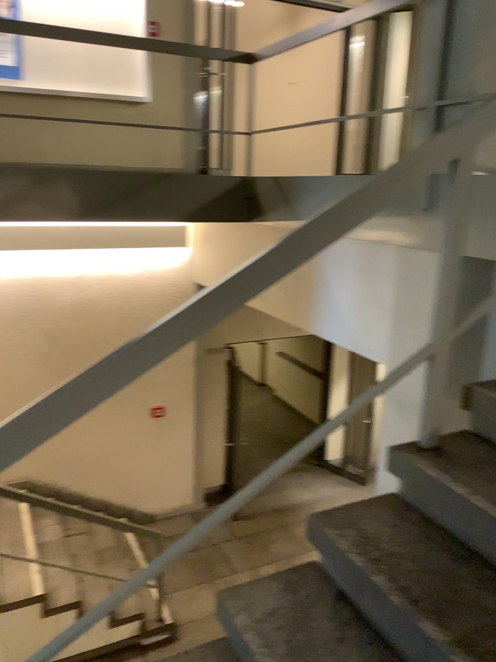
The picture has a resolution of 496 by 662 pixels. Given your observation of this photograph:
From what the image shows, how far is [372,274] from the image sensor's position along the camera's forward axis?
343cm

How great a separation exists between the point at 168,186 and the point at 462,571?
3.43m

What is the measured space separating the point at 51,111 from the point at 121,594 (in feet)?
10.7

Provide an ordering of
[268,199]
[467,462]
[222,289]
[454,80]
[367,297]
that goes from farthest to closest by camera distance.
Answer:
[268,199]
[367,297]
[454,80]
[467,462]
[222,289]

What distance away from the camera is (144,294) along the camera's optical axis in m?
1.33

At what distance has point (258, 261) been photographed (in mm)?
1321

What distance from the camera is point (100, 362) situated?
1.19 metres

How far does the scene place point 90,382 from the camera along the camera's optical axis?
1.18 meters

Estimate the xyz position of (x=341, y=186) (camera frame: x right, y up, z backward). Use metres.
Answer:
(0.55, 0.81, -3.22)

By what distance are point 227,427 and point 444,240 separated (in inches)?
73.2

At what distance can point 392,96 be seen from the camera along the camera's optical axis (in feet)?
9.00

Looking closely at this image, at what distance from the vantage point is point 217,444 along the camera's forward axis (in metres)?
1.13

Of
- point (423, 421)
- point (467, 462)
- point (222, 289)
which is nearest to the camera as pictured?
point (222, 289)

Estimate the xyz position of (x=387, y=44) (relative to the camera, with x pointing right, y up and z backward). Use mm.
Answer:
(703, 1398, -2746)

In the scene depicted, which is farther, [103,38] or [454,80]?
[103,38]

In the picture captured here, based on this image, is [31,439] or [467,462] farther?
[467,462]

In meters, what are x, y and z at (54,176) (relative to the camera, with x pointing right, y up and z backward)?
(-1.33, 1.02, -3.79)

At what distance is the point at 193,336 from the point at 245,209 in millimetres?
3144

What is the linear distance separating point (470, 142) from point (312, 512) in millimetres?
1127

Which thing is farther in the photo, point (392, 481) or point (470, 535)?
point (392, 481)

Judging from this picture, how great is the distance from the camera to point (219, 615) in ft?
4.67

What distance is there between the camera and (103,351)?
1201 millimetres

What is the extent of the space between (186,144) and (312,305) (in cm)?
157
